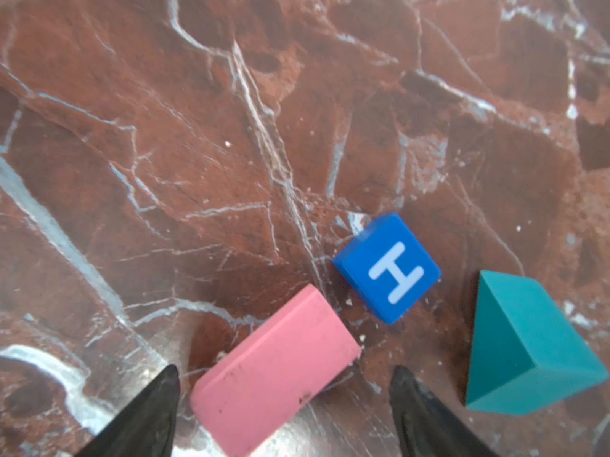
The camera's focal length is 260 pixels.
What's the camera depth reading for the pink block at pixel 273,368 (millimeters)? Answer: 95 millimetres
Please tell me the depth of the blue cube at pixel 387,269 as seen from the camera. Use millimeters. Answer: 104 millimetres
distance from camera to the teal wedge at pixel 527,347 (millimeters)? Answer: 104 millimetres
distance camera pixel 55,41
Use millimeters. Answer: 99 millimetres
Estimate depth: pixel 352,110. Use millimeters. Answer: 120 millimetres
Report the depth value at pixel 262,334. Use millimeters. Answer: 96 millimetres
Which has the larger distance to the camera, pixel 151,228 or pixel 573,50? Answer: pixel 573,50
